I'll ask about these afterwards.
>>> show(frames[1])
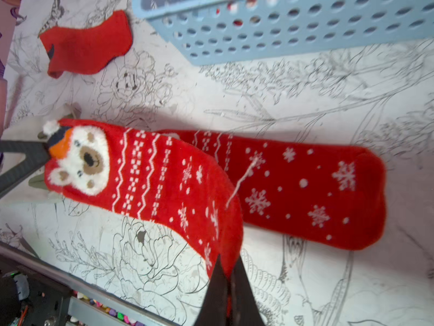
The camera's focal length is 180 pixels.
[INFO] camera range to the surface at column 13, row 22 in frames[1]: 47.5 cm
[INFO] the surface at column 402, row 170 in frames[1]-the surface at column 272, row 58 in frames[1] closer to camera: The surface at column 402, row 170 in frames[1]
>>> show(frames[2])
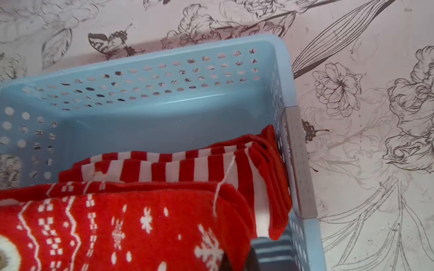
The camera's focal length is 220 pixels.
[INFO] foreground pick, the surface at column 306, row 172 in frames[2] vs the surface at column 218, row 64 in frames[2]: The surface at column 306, row 172 in frames[2]
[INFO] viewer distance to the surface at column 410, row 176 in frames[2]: 21.4 cm
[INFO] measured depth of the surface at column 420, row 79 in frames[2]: 23.1 cm
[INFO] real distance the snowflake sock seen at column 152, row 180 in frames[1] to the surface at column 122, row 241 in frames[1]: 12.1 cm
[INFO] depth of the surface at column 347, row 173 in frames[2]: 22.8 cm
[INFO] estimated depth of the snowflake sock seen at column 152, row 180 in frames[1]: 17.3 cm
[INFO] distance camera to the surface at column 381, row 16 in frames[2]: 25.7 cm
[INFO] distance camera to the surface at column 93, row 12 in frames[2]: 35.6 cm
